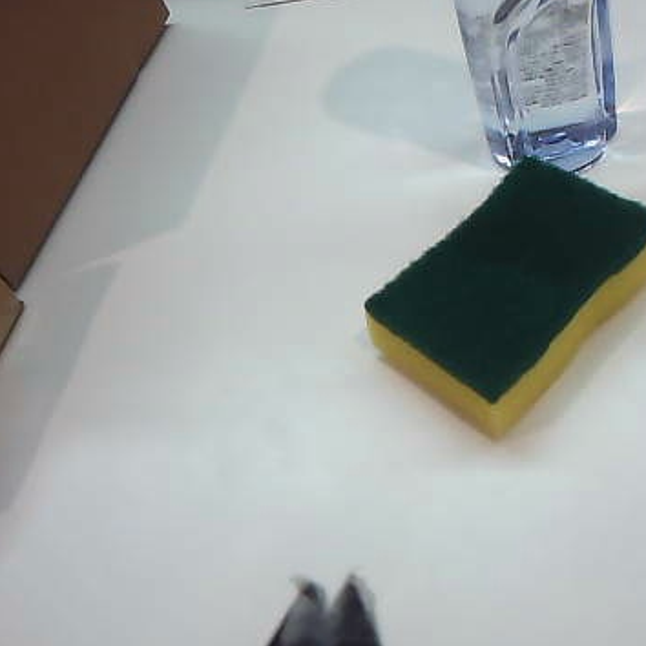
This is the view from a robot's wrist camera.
the sponge at (486, 318) aperture needed:
7 cm
the sponge at (486, 318) measured length:
11 cm
